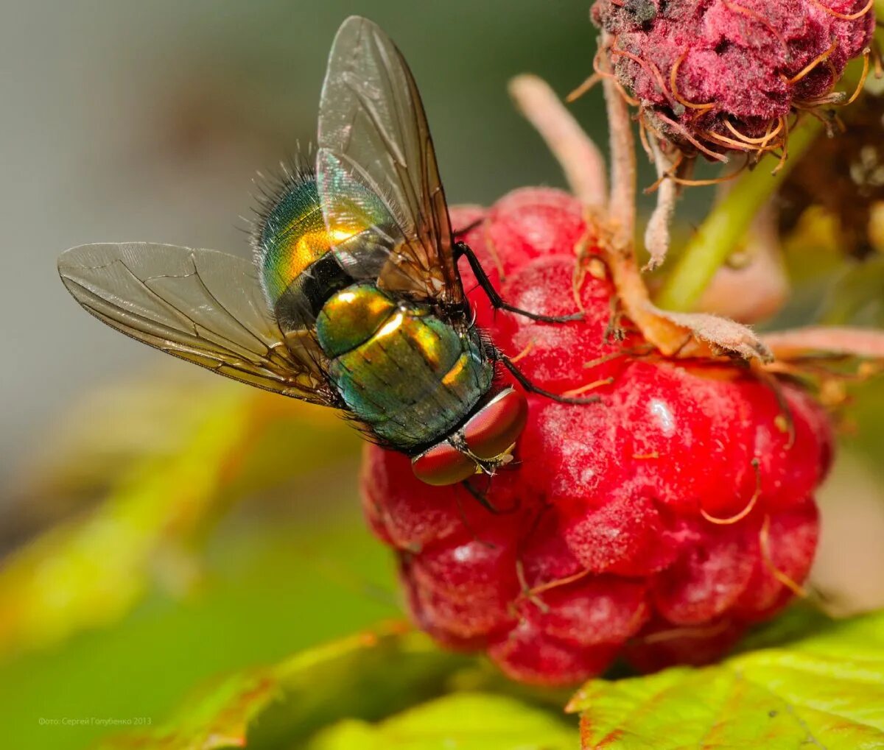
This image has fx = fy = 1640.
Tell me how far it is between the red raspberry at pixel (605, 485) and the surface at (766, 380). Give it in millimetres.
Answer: Around 6mm.
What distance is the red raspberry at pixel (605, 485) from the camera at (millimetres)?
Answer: It's about 44mm away.
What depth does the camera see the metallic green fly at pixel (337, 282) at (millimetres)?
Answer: I'd say 45mm.
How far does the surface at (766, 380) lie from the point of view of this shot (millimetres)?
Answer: Depth: 45mm.
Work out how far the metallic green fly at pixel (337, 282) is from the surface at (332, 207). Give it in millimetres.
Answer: 2mm
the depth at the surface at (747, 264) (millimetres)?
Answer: I'd estimate 48mm.
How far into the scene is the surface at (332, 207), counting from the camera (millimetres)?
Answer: It's 45mm away.
